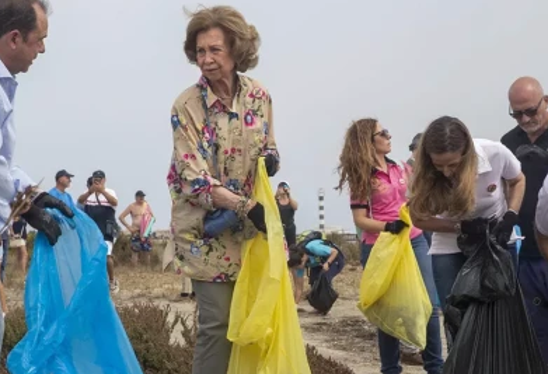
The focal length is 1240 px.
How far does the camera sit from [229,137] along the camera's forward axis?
5.50 metres

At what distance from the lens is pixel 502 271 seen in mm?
5750

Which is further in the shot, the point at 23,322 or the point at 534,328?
the point at 23,322

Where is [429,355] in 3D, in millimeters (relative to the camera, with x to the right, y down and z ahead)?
(939, 1015, 7443)

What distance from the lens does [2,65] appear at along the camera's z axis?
4.68 m

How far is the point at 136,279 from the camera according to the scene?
18924 millimetres

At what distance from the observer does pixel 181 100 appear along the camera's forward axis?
18.0 ft

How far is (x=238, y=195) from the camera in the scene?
5430mm

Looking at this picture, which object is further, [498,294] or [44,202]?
[498,294]

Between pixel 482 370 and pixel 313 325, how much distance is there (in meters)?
6.55

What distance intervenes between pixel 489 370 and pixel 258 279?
1.17m

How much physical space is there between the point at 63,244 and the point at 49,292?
0.24 meters

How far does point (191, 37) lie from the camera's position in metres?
5.61

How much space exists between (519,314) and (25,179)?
237cm

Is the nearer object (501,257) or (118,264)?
(501,257)

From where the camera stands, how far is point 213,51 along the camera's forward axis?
547 cm

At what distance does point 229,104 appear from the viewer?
5.53 m

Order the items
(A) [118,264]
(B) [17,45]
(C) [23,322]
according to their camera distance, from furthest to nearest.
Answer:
(A) [118,264], (C) [23,322], (B) [17,45]

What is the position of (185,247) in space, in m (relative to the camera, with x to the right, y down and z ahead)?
(-0.39, 0.27, 5.49)

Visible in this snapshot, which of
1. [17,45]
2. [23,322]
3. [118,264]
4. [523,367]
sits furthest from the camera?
[118,264]

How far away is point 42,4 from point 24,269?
1294 centimetres

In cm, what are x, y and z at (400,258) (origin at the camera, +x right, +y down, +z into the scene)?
(74, 42, 729)

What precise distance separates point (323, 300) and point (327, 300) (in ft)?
0.15
